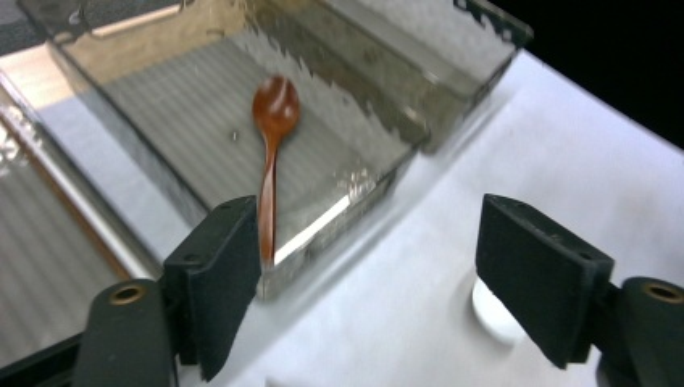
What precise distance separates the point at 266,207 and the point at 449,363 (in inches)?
6.69

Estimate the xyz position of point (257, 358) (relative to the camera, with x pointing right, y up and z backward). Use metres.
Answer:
(-0.052, -0.103, -0.216)

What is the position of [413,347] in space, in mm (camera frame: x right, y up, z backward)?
(51, -106, -239)

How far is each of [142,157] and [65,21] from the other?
0.121 metres

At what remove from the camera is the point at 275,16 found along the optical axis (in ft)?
1.110

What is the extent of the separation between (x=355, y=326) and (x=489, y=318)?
0.094 metres

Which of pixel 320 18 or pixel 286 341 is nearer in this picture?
pixel 286 341

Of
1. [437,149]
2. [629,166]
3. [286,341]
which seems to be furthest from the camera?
[629,166]

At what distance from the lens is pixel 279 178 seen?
28.6 centimetres

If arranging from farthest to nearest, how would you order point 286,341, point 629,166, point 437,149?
point 629,166 → point 437,149 → point 286,341

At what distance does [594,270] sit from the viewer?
64 millimetres

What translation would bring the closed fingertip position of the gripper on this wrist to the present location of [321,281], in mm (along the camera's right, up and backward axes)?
(-24, -56, -137)

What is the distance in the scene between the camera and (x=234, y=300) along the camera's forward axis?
0.079 meters

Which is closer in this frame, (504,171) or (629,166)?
(504,171)

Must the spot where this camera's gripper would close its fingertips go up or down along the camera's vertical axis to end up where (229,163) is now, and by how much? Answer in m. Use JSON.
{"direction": "up", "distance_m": 0.031}

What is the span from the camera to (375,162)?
12.44 inches

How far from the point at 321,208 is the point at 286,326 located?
0.093 m

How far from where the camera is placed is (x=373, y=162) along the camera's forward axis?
12.41 inches

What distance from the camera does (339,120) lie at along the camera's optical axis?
332 mm

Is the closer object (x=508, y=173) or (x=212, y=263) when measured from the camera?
(x=212, y=263)

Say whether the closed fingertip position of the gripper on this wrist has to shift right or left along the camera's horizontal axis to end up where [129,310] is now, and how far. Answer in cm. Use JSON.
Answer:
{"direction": "left", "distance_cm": 4.6}

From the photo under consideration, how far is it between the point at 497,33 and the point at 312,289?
1.062ft

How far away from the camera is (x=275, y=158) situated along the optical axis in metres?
0.285

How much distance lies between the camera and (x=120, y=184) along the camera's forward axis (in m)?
0.256

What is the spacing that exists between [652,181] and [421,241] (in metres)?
0.302

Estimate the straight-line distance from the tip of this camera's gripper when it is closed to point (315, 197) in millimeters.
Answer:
174

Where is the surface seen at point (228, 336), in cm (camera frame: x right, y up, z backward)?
(-2.4, -3.1, -7.6)
